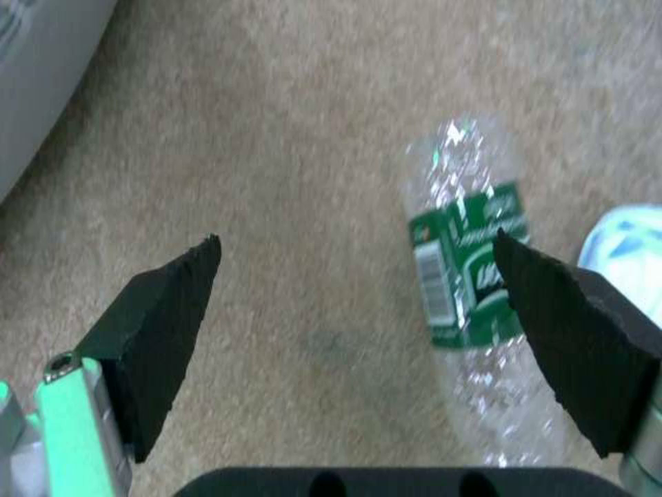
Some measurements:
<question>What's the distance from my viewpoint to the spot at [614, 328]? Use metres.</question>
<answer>Approx. 0.076 metres.</answer>
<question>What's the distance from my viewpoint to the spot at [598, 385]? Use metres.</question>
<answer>Approx. 0.080 metres.</answer>
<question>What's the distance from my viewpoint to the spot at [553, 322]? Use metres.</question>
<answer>Approx. 0.095 metres.</answer>
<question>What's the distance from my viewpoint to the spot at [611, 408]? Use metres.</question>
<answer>Approx. 0.076 metres.</answer>
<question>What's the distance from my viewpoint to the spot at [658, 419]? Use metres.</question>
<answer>Approx. 0.068 metres.</answer>
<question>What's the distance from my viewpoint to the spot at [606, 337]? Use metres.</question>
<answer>Approx. 0.078 metres.</answer>
